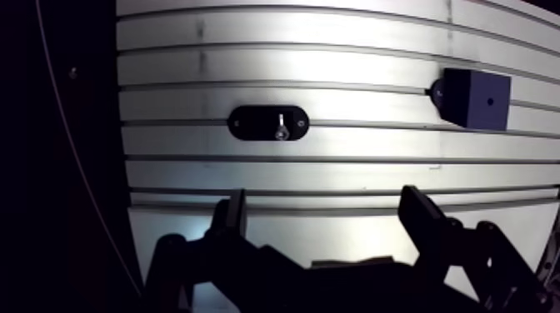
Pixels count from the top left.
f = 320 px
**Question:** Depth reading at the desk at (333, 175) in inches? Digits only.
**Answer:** 17

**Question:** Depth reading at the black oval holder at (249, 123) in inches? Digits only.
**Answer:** 16

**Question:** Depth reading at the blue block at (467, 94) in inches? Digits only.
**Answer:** 13

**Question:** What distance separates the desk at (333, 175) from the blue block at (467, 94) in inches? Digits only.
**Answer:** 8

